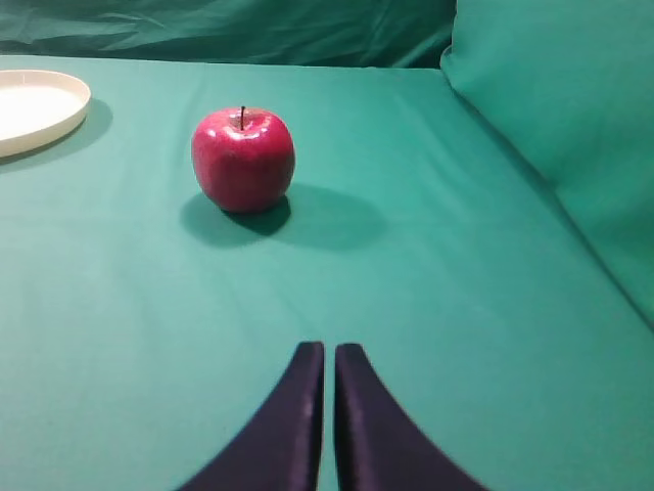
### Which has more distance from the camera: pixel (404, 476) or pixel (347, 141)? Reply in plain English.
Ranking pixel (347, 141) and pixel (404, 476) by depth, the farther comes out as pixel (347, 141).

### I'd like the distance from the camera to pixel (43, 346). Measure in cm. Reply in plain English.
By my estimate, pixel (43, 346) is 29.0 centimeters from the camera.

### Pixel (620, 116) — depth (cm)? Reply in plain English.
The z-distance from the camera to pixel (620, 116) is 33.3 centimeters.

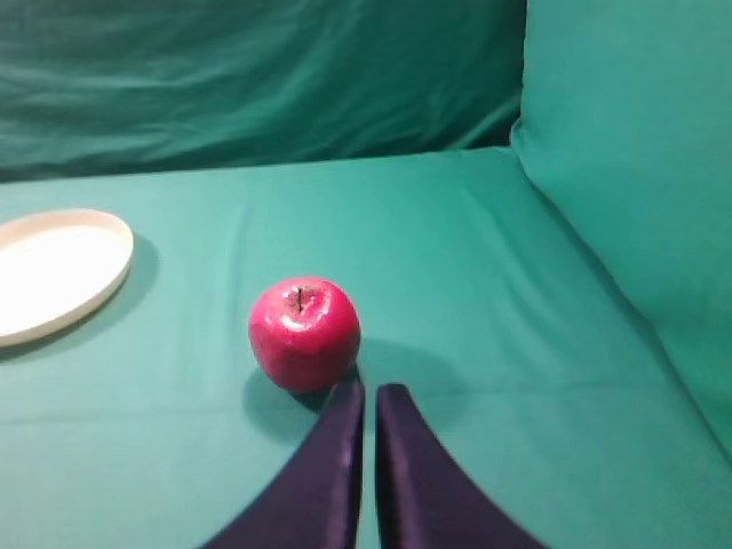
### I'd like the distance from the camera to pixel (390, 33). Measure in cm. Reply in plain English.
By my estimate, pixel (390, 33) is 62.5 centimeters from the camera.

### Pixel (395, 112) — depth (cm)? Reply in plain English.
The z-distance from the camera to pixel (395, 112) is 68.4 centimeters.

